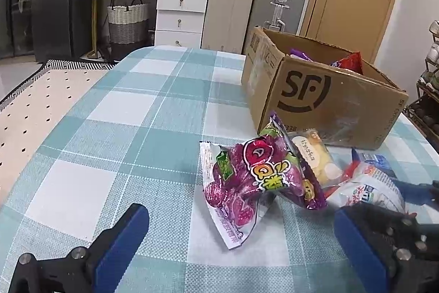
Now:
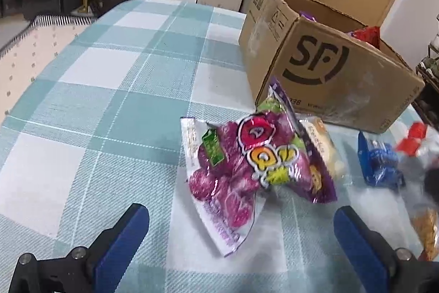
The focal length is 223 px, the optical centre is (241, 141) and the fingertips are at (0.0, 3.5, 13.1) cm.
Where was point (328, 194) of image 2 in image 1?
[319, 200]
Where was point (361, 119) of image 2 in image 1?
[354, 138]
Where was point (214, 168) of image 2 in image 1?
[225, 182]
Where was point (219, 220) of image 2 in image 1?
[227, 221]
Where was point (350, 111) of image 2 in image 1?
[341, 132]
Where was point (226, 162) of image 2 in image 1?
[234, 176]
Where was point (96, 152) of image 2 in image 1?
[126, 175]
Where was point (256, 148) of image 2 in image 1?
[259, 165]
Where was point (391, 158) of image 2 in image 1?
[383, 168]
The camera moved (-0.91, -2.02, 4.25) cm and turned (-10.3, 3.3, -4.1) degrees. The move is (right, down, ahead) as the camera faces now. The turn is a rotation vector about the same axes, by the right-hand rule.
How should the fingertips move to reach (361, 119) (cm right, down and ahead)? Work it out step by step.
Match in image 1: (354, 138)
Lens distortion: too large to triangulate
Estimated depth ≈ 29.1 cm
Right of the camera ≈ 17.6 cm
Down from the camera ≈ -3.2 cm
Offset = (right, down, depth) − fingertips = (17.6, -3.2, 29.1) − (0.0, 3.5, 13.1) = (17.6, -6.7, 16.0) cm
Between the fingers? no
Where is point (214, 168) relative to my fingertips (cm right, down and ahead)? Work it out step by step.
Match in image 1: (225, 182)
Lens distortion: small
Corrected for the turn = (225, 182) rotated by (10.3, -3.3, 4.1) degrees = (211, 140)
Parallax in y = 140 − 168 = -28 px
Pixels from centre = 140 − 141 = -1 px
Depth = (focal length × move down − pixels from centre × move ahead) ÷ parallax = (223 × (-2.02) − (-1) × 4.25) ÷ (-28) = (-450.46 − (-4.25)) ÷ (-28) = -446.21 ÷ (-28) = 15.9 cm
Right of the camera = (x − centre x) × depth ÷ focal length = (214 − 241) × 15.9 ÷ 223 = -1.9 cm
Down from the camera = (y − centre y) × depth ÷ focal length = (168 − 141) × 15.9 ÷ 223 = 1.9 cm
Offset = (right, down, depth) − fingertips = (-1.9, 1.9, 15.9) − (0.0, 3.5, 13.1) = (-1.9, -1.6, 2.8) cm
Between the fingers? no
